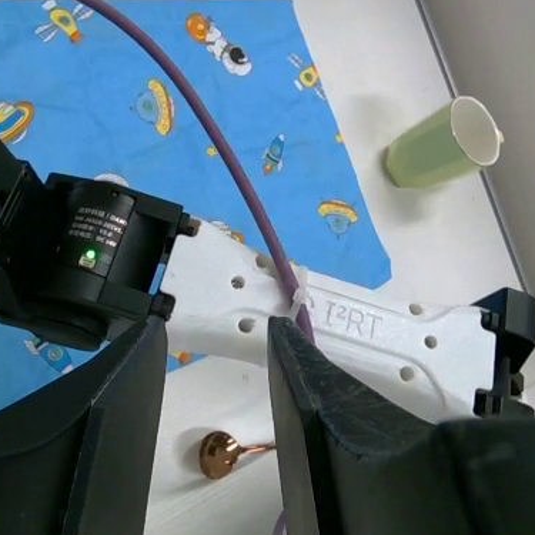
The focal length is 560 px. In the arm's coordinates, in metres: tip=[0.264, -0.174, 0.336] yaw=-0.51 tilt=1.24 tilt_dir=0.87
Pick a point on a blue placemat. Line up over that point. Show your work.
Blue placemat: at (70, 94)
Where the gripper would land: (18, 401)
Error right in the image ≈ 0.014 m
Error up in the image ≈ 0.266 m
Image right, in the arm's axes = (cos(yaw), sin(yaw)) = (cos(-0.51), sin(-0.51)) = (0.873, -0.488)
Image up, in the arm's axes = (-sin(yaw), cos(yaw)) = (0.488, 0.873)
Move = error right · image right + error up · image up = 0.014 · (0.873, -0.488) + 0.266 · (0.488, 0.873) = (0.142, 0.225) m
Target = tip + move = (0.264, -0.174) + (0.142, 0.225) = (0.406, 0.051) m
Length of the move = √(0.142² + 0.225²) = 0.266 m
Already lined up (within 0.02 m)? 0.266 ≥ 0.02, so no
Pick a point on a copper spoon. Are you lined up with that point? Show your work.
Copper spoon: at (220, 450)
Where the gripper would land: (18, 401)
Error right in the image ≈ 0.164 m
Error up in the image ≈ -0.037 m
Image right, in the arm's axes = (cos(yaw), sin(yaw)) = (cos(-0.51), sin(-0.51)) = (0.873, -0.488)
Image up, in the arm's axes = (-sin(yaw), cos(yaw)) = (0.488, 0.873)
Move = error right · image right + error up · image up = 0.164 · (0.873, -0.488) + (-0.037) · (0.488, 0.873) = (0.125, -0.112) m
Target = tip + move = (0.264, -0.174) + (0.125, -0.112) = (0.389, -0.286) m
Length of the move = √(0.125² + (-0.112)²) = 0.168 m
Lined up (within 0.02 m)? 0.168 ≥ 0.02, so no
